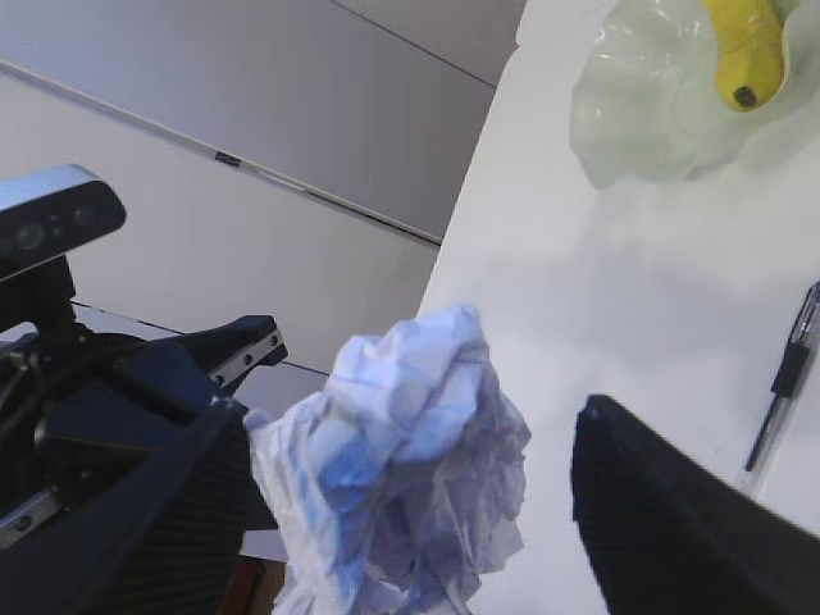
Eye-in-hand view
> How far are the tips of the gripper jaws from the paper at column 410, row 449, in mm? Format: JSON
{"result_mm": 6}
